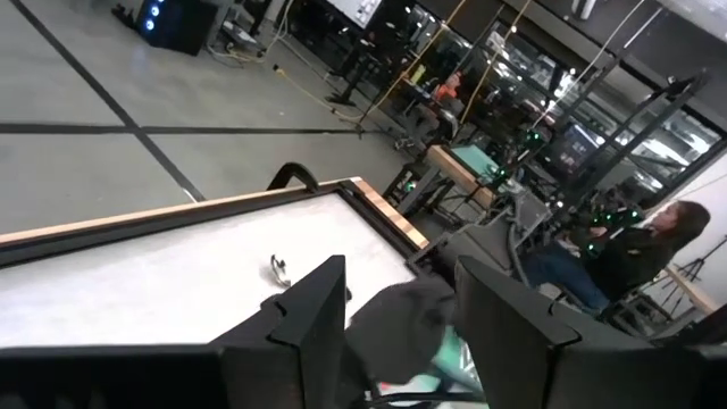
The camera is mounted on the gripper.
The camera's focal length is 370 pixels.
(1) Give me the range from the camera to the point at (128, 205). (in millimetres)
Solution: around 1624 mm
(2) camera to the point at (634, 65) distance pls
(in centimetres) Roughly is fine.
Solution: around 425 cm
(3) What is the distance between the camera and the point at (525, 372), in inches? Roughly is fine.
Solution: around 3 in
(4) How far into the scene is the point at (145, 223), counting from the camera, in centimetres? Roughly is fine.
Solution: around 48 cm
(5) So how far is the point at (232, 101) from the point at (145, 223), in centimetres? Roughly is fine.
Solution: around 288 cm
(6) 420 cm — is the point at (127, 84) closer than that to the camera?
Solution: yes
